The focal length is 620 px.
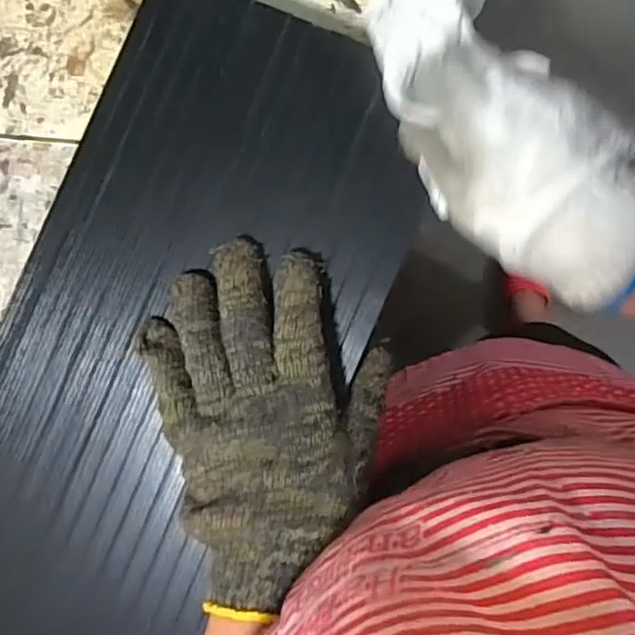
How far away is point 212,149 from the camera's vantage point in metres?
0.35

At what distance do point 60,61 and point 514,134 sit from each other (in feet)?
1.09

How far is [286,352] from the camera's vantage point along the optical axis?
12.50 inches

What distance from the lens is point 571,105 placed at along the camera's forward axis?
0.27m

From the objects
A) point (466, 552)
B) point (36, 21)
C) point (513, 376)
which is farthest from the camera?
point (513, 376)

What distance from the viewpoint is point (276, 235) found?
0.34m

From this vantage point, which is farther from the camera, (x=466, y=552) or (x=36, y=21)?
(x=36, y=21)

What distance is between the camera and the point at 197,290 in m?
0.34

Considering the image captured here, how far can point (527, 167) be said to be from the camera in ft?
0.86

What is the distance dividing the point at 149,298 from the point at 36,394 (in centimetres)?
8.4

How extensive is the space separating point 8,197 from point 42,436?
0.17 metres

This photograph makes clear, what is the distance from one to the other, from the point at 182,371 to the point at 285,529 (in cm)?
9.6

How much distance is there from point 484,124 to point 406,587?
182 mm

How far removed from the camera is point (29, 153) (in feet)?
1.38

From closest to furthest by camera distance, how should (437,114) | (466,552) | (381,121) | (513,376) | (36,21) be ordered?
(466,552)
(437,114)
(381,121)
(36,21)
(513,376)

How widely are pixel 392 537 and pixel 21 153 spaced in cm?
35.3

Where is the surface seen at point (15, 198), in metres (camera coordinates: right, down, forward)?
(-0.202, -0.083, 0.427)

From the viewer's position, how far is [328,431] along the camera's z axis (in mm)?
316

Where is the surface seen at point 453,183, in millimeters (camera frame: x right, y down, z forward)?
(65, -65, 287)

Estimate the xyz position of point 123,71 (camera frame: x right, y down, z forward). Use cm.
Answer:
(-11.1, -14.3, 35.1)

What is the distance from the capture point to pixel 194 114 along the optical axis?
0.35 m

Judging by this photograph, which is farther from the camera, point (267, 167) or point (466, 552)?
point (267, 167)

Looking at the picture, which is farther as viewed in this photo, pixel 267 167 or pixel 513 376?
pixel 513 376
